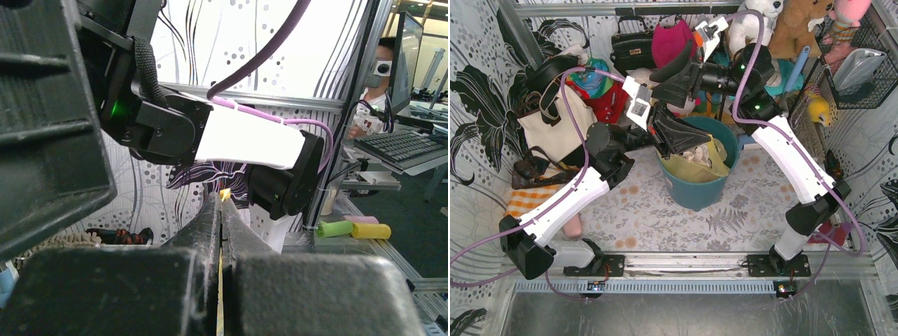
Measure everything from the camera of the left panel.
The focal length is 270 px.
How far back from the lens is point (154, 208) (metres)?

0.835

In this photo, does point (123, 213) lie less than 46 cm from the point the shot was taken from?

no

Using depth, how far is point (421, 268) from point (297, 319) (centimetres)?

273.3

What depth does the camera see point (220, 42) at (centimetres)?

63.2

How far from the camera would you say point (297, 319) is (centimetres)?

3.1

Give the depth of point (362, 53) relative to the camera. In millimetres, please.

663

